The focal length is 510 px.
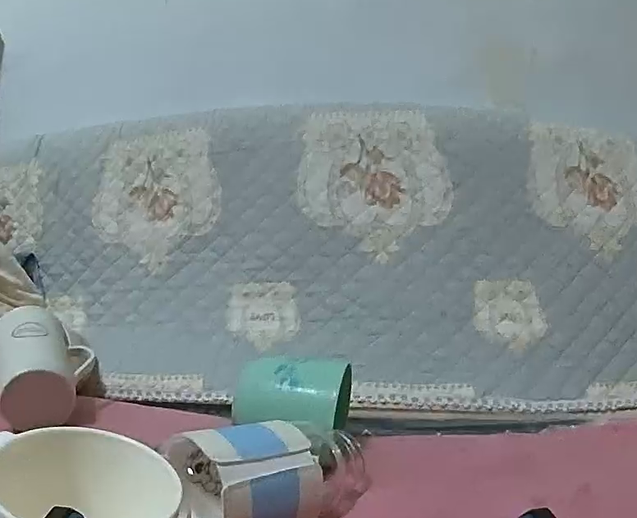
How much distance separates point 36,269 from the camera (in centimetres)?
66.7

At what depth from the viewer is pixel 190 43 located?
0.743m

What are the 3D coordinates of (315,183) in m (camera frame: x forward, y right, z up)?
(0.627, -0.003, 0.095)

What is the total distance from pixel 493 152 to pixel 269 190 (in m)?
0.287

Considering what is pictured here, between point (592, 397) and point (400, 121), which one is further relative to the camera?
point (400, 121)

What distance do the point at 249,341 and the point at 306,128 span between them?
28.1 cm

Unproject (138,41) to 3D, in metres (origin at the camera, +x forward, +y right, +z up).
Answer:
(0.753, -0.289, 0.377)

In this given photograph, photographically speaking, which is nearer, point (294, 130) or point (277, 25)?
point (294, 130)

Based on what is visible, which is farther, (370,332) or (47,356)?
(370,332)

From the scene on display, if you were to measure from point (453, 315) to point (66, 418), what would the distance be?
0.423m

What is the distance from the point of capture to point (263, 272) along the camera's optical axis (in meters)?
0.613

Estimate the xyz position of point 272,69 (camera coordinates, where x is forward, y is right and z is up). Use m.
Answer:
(0.730, -0.066, 0.292)

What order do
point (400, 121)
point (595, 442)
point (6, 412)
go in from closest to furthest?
point (6, 412) → point (595, 442) → point (400, 121)

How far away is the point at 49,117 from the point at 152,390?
0.559 m

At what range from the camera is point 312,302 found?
23.20 inches

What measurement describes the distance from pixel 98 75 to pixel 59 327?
1.657ft

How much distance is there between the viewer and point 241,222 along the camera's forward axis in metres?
0.632

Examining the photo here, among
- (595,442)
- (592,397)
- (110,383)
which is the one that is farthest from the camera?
(110,383)

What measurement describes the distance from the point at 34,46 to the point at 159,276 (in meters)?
0.559

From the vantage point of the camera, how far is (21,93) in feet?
2.580

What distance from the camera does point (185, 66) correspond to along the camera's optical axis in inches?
29.37

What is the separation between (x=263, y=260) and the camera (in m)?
0.617

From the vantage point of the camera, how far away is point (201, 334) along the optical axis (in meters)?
0.588
